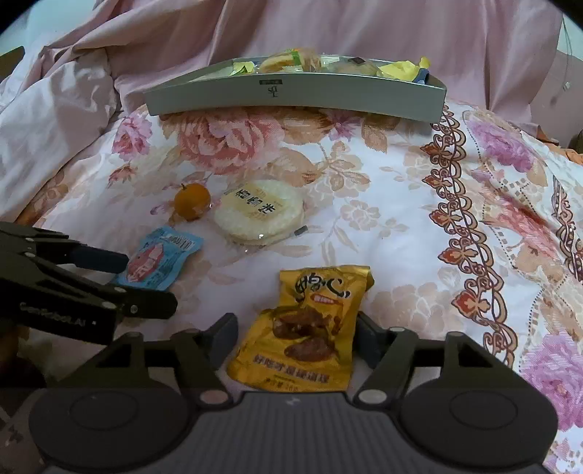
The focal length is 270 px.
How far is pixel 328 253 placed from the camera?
0.20m

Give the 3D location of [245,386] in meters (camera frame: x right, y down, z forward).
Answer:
(-0.024, 0.064, 0.118)

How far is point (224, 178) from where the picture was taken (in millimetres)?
271

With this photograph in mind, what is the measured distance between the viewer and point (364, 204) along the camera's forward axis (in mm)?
236

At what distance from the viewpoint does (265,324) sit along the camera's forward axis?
5.30 inches

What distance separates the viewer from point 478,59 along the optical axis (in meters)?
0.38

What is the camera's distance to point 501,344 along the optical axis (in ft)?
0.41

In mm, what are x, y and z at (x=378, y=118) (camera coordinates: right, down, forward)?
(86, -138, 242)

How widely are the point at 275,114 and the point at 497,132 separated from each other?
0.845 feet

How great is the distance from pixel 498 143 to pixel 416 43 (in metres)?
0.35

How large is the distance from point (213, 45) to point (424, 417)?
55.9cm

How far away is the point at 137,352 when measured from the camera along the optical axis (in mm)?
71

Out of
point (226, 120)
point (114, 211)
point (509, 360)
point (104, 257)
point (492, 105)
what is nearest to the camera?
point (509, 360)

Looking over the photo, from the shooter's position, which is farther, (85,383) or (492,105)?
(492,105)

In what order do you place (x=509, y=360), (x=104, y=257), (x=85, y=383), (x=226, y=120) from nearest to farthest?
(x=85, y=383) < (x=509, y=360) < (x=104, y=257) < (x=226, y=120)

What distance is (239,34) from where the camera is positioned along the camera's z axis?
40.9 cm

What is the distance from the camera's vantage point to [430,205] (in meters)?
0.23

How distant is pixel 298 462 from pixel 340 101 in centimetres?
25.7

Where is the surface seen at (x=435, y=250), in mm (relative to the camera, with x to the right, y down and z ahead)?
(113, -2, 194)

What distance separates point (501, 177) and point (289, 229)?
9.35 inches

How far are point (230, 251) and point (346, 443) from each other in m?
0.18

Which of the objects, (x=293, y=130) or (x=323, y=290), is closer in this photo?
(x=323, y=290)

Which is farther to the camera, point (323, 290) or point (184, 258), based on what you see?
point (184, 258)
